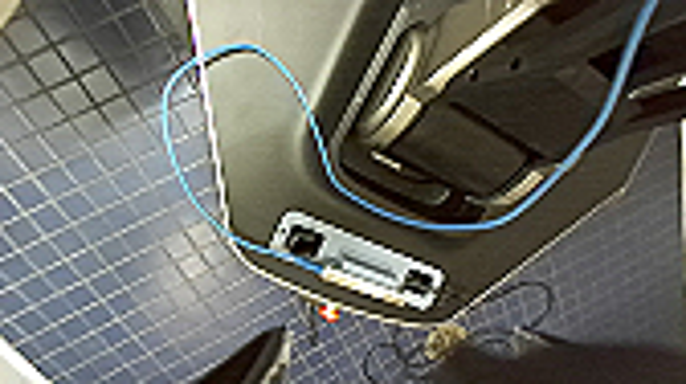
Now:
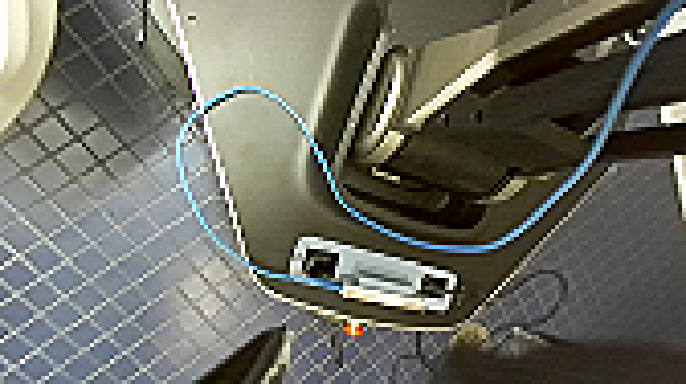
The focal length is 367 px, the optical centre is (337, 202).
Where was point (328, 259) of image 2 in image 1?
[312, 238]
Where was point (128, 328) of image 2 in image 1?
[107, 278]
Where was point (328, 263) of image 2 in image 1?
[312, 242]
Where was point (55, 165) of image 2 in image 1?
[49, 101]
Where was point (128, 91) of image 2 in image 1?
[133, 35]
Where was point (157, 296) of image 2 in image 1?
[139, 249]
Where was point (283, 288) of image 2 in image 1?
[263, 261]
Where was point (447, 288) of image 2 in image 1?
[431, 285]
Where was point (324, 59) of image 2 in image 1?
[338, 26]
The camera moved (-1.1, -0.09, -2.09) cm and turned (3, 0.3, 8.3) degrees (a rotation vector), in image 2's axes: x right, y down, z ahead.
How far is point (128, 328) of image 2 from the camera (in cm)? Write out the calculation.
Match in image 1: (107, 278)
Lens distortion: small
Corrected for the turn = (107, 278) rotated by (-3, -0.3, -8.3) degrees = (116, 332)
Disparity in x = 116 - 128 = -12 px
Pixels from centre = 116 - 337 = -221 px
Depth = (focal length · move right - pixels from centre · move ahead) / disparity = (367 · (-1.1) - (-221) · (-2.09)) / (-12) = (-403.7 - 461.89) / (-12) = -865.59 / (-12) = 72.1 cm
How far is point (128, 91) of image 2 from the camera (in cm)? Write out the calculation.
Match in image 1: (133, 35)
Lens distortion: small
Corrected for the turn = (133, 35) rotated by (-3, -0.3, -8.3) degrees = (114, 88)
Disparity in x = 114 - 128 = -14 px
Pixels from centre = 114 - 337 = -223 px
Depth = (focal length · move right - pixels from centre · move ahead) / disparity = (367 · (-1.1) - (-223) · (-2.09)) / (-14) = (-403.7 - 466.07) / (-14) = -869.77 / (-14) = 62.1 cm
